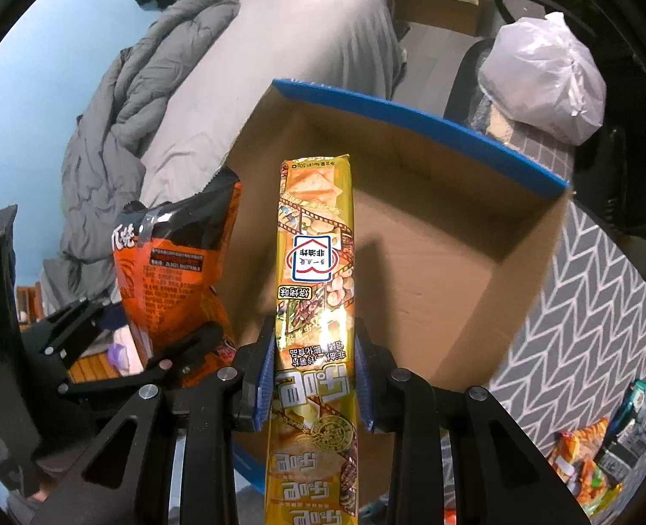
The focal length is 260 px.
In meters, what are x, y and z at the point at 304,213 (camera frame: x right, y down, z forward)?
(-0.009, -0.023, 0.123)

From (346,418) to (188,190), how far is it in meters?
0.822

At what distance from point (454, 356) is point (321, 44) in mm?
844

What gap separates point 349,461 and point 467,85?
0.621 metres

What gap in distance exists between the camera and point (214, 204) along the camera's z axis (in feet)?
0.416

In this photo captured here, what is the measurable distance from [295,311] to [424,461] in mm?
75

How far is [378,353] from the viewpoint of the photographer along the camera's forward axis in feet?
0.295

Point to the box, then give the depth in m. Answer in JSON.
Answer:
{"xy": [430, 256], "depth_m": 0.224}

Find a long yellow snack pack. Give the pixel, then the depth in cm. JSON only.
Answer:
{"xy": [314, 282], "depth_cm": 10.9}

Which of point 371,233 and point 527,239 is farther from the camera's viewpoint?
point 371,233

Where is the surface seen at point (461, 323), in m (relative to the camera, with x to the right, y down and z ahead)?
(0.125, 0.055, 0.209)

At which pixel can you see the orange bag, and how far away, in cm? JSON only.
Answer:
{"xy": [169, 274], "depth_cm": 11.9}

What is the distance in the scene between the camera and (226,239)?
0.138 metres

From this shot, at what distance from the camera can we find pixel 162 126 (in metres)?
0.853

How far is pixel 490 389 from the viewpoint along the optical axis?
7.50 inches

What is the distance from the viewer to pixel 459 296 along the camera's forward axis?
21.2 cm

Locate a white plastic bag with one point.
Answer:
[545,77]

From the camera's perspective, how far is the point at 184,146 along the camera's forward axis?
0.761m

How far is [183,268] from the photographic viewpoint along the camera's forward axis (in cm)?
12.2

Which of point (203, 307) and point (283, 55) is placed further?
point (283, 55)

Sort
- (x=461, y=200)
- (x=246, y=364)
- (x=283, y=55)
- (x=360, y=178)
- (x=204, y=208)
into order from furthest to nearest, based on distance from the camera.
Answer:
(x=283, y=55)
(x=360, y=178)
(x=461, y=200)
(x=204, y=208)
(x=246, y=364)
